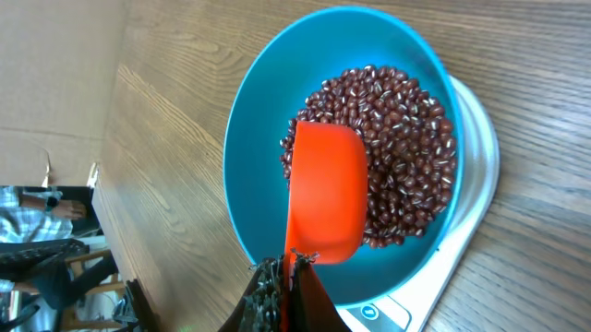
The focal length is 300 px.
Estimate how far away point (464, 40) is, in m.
0.210
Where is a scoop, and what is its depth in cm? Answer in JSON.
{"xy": [329, 160], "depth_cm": 11.7}
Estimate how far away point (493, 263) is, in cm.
19.2
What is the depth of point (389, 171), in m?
0.188
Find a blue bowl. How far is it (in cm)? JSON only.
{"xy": [345, 37], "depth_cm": 18.4}
